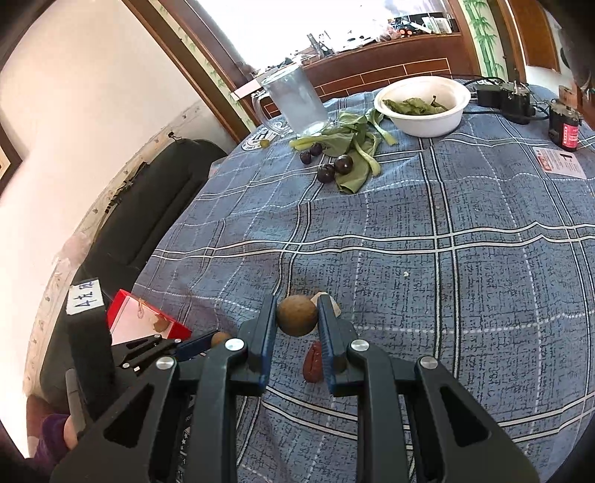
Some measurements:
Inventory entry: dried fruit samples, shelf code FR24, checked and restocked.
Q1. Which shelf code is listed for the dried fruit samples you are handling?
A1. FR24

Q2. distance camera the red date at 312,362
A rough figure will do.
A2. about 0.15m

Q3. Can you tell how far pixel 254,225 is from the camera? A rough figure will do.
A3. about 0.30m

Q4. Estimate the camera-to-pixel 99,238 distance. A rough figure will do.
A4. about 0.82m

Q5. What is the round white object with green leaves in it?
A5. It is a bowl.

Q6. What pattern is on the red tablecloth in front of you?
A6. The tablecloth is blue, not red; it has a plaid pattern.

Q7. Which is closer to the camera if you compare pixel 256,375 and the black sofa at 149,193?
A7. pixel 256,375

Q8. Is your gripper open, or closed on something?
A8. Closed on something

